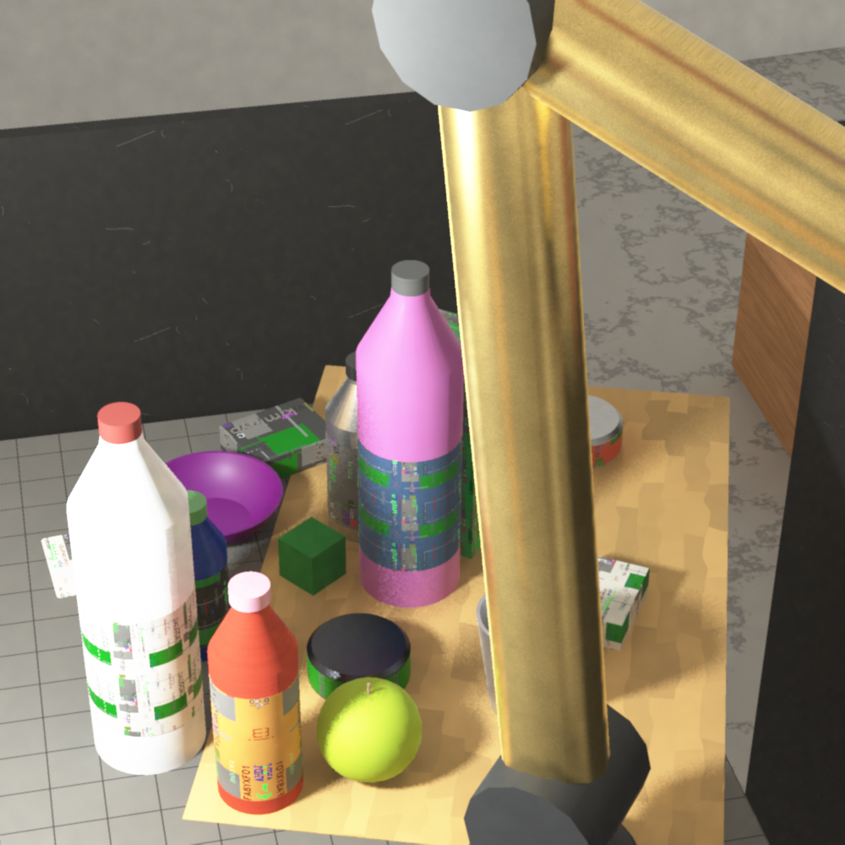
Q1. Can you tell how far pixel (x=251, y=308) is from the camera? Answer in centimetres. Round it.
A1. 213

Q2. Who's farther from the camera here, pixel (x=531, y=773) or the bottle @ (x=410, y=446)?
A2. bottle @ (x=410, y=446)

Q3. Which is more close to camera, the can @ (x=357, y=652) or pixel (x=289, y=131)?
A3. can @ (x=357, y=652)

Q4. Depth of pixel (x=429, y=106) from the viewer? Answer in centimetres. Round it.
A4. 204

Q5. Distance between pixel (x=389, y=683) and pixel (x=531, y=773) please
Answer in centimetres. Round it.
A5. 22

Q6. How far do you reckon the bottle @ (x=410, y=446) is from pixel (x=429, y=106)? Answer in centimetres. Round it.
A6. 54

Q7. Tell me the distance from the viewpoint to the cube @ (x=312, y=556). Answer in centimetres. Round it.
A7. 171

